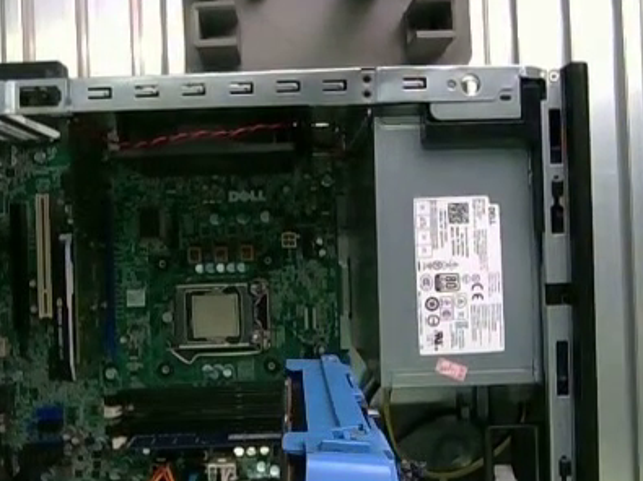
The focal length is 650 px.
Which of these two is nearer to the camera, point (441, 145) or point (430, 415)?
point (441, 145)

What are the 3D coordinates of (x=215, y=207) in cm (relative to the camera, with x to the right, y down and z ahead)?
(-7.5, -2.3, 45.3)

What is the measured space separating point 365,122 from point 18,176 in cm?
25.9

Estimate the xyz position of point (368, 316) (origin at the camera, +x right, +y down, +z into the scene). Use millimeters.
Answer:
(26, 43, 363)

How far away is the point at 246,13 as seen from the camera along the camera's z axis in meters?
0.465

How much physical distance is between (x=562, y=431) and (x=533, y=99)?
160 mm

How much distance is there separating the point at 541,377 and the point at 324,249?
0.184 metres

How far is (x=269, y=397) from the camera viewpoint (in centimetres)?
45.0

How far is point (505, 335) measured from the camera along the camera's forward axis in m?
0.320

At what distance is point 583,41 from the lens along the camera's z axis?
0.486 m

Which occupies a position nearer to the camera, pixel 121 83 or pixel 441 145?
pixel 121 83

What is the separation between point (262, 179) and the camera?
1.495ft

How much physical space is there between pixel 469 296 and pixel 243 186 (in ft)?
0.648

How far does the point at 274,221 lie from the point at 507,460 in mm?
220

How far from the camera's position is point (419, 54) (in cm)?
46.1

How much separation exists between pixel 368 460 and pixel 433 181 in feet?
0.686

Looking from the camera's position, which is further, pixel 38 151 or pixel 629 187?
pixel 629 187

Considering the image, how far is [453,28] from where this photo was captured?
0.437m

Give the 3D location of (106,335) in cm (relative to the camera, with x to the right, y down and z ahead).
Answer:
(-14.7, 6.5, 43.3)

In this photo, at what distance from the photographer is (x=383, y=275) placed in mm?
318

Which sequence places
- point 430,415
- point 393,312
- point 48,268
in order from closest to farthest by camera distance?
point 393,312 < point 48,268 < point 430,415

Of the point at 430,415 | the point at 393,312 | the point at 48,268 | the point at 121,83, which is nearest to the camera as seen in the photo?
the point at 121,83

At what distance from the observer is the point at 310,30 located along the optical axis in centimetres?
46.8
